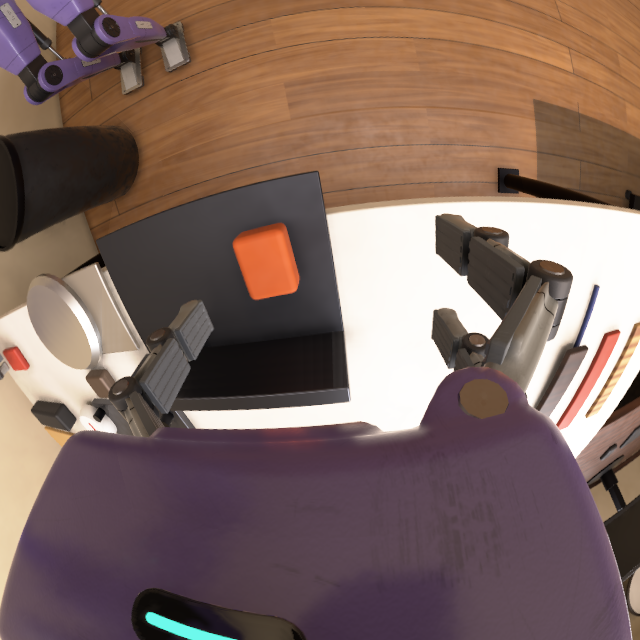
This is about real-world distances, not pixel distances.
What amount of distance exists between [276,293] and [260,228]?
59 mm

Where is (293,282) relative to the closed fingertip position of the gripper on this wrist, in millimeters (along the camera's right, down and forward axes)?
(-21, -20, 89)

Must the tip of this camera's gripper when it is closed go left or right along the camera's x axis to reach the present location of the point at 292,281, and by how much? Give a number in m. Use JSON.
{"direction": "left", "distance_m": 0.022}

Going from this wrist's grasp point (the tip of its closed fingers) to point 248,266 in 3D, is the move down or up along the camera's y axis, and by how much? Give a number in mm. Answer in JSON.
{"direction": "up", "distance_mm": 33}

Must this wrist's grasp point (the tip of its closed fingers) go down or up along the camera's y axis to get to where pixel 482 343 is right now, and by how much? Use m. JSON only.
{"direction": "down", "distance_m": 0.023}

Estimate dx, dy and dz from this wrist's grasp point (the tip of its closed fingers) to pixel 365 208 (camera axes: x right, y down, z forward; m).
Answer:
(0.042, -0.087, 0.084)

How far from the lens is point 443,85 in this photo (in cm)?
64.5

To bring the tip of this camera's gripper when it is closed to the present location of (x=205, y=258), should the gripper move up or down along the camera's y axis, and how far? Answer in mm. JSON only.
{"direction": "up", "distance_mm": 48}

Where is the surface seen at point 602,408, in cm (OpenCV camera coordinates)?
(74.4, 23.3, 43.2)

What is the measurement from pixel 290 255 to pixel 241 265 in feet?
0.14

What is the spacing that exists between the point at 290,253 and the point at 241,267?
44 mm

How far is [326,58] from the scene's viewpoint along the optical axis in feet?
2.04

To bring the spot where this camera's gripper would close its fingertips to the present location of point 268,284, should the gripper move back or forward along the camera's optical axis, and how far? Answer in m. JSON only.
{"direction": "forward", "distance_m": 0.089}

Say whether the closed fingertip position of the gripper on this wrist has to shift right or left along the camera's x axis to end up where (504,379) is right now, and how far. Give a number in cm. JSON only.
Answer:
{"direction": "right", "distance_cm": 3.0}

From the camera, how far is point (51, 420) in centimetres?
40.8

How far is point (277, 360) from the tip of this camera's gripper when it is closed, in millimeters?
136

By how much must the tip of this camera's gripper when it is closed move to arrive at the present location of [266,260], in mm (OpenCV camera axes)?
(-42, -37, 76)

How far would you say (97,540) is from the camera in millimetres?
19

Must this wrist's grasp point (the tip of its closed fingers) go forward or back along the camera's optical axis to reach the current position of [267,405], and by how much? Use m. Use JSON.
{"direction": "forward", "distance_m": 0.090}

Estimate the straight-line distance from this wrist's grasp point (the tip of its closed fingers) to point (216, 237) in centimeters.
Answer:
15.0
